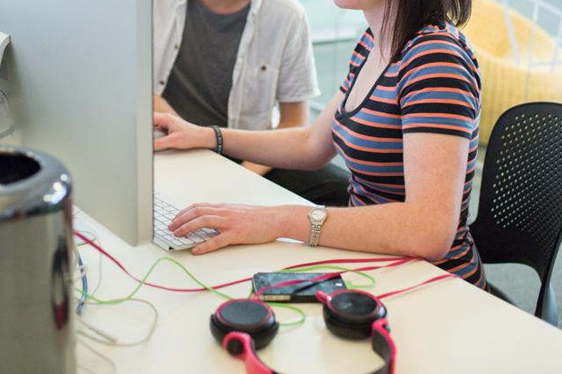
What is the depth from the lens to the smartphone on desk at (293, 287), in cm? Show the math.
Opposite edges: (251, 287), (346, 287)
Real size across the view ≈ 12.9 cm
Size in the image = 346 - 251 = 95 px
Focal length ≈ 800 px
Distance = focal length · real size / size in the image = 800 · 12.9 / 95 = 108.6 cm
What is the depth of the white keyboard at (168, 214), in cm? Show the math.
Opposite edges: (154, 195), (216, 235)
Real size across the view ≈ 11.6 cm
Size in the image = √((216 - 154)² + (235 - 195)²) = 74 px
Distance = focal length · real size / size in the image = 800 · 11.6 / 74 = 125.4 cm
